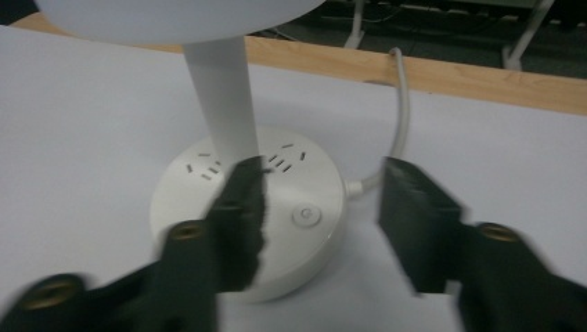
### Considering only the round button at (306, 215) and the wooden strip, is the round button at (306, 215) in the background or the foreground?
the foreground

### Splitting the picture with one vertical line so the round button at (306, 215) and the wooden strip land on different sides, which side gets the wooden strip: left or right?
right

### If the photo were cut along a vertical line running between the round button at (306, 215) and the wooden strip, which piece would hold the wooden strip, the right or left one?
right

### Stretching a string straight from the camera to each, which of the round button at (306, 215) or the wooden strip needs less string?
the round button

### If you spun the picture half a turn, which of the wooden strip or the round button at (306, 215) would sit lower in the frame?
the wooden strip

